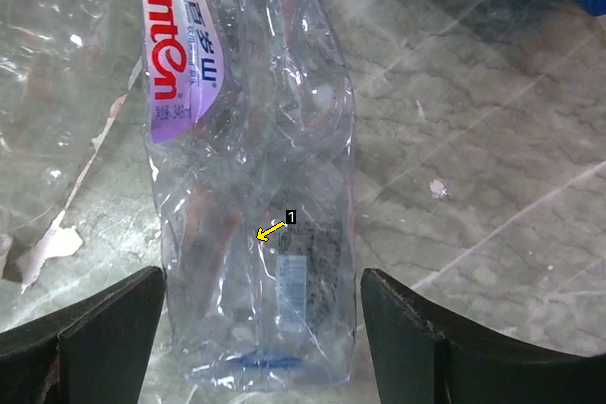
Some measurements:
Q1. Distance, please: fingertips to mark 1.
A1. roughly 0.6in

